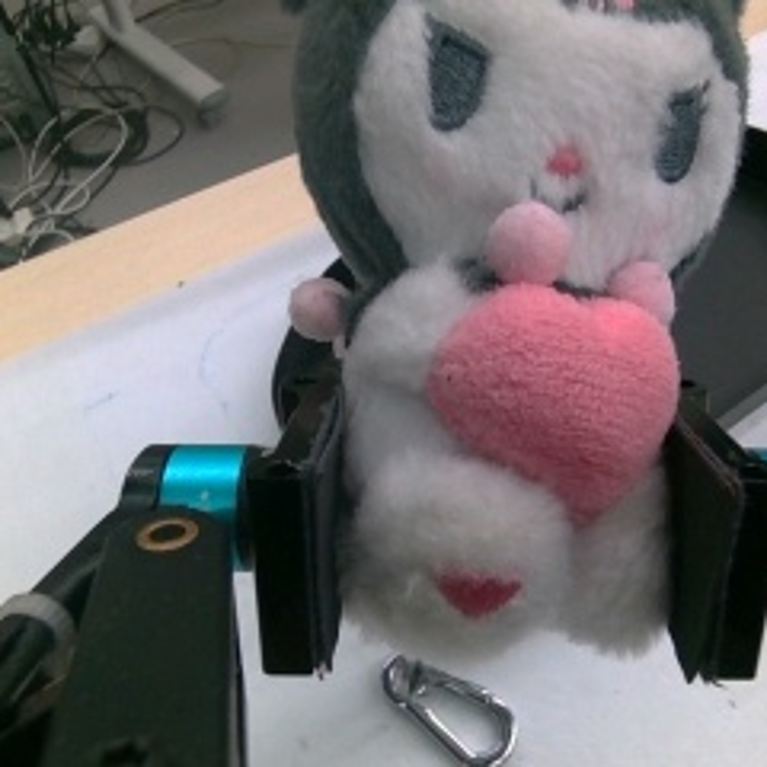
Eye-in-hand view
Prompt: If this photo were rotated 360 degrees, which side would the plush toy be on, left or right?
Response: Right.

Prompt: If the camera pans left, does the pink heart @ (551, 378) leave the frame later or earlier than whatever is at the centre right now?
Response: Earlier.

Prompt: To push the metal clip away from the pink heart, which side of the metal clip does my hand go on, right or left, from the camera's view?
Response: Right.

Prompt: With y pointing up, when moving the mouse from the pink heart to the plush toy, is the vertical offset positive or negative?
Response: Positive.

Prompt: A scan reads the image's pixels row by row starting from the top. Which does it reach first, the plush toy or the metal clip?
Response: The plush toy.

Prompt: Printing this photo line by line beginning at the top, would the metal clip start printing later than the pink heart?
Response: Yes.

